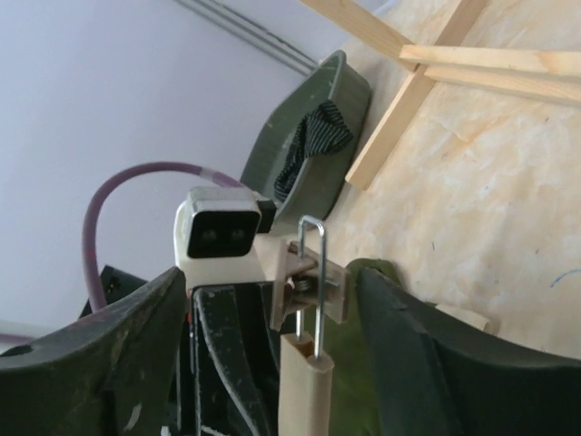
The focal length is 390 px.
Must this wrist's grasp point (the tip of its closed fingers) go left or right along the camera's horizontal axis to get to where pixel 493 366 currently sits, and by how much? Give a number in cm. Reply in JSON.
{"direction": "right", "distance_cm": 3.6}

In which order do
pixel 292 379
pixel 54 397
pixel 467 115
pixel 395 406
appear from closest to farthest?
1. pixel 54 397
2. pixel 395 406
3. pixel 292 379
4. pixel 467 115

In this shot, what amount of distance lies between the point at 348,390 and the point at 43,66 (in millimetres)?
810

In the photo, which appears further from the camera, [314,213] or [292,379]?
[314,213]

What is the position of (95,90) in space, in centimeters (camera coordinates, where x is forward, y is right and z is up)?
(78.1, -39.2, 25.6)

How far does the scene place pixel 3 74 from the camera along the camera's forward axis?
0.731 m

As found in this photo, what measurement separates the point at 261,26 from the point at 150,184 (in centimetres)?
41.4

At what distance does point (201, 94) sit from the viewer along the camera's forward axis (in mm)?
843

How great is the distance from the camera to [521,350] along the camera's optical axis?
0.075m

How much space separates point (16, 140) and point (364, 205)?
2.318ft

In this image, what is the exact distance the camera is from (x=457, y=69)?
1.102 feet

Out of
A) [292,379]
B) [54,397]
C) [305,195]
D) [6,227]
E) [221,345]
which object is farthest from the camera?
[6,227]

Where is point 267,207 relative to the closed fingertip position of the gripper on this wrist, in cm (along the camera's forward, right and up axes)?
(9.4, -0.9, 2.8)

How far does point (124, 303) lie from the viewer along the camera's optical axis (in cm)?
10.4

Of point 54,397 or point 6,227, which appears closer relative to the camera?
point 54,397

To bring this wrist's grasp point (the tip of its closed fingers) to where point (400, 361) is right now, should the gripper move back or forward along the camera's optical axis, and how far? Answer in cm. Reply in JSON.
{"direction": "back", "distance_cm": 4.9}

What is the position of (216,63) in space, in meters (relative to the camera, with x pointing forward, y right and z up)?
(0.846, -0.160, 0.334)

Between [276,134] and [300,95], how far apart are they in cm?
13.4

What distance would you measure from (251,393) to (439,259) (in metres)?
0.169

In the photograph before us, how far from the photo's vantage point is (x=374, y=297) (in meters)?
0.125

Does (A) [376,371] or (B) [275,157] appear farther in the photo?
(B) [275,157]

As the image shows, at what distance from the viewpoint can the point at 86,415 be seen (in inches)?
2.73

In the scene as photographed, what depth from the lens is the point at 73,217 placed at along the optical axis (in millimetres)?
791

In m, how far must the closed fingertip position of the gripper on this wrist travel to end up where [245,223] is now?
0.093

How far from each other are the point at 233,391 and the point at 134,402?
0.108 meters

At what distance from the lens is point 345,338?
33.9 cm

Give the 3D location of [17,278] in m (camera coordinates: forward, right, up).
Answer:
(0.770, -0.546, -0.121)
